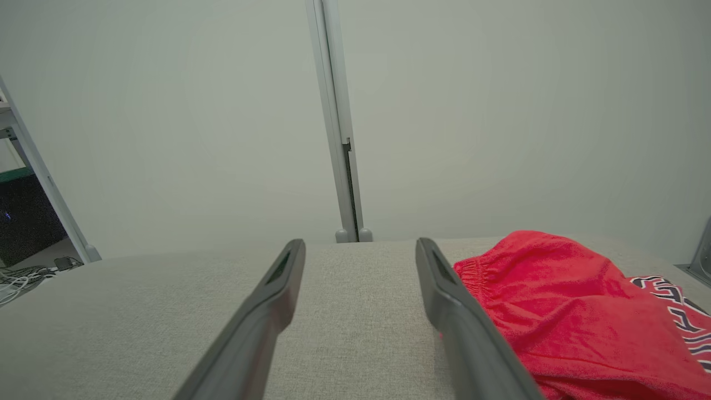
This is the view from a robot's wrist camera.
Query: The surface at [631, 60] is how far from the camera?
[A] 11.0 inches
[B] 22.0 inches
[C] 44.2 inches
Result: B
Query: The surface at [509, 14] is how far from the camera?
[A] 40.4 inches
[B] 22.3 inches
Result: B
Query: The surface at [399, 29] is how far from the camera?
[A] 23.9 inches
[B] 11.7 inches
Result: A
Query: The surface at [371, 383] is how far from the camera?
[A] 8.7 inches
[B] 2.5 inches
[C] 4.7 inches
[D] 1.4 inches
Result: A
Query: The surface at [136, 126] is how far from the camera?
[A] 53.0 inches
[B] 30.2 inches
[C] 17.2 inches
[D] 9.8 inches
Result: B
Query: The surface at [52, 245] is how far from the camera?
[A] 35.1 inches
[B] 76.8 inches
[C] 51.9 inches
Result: C
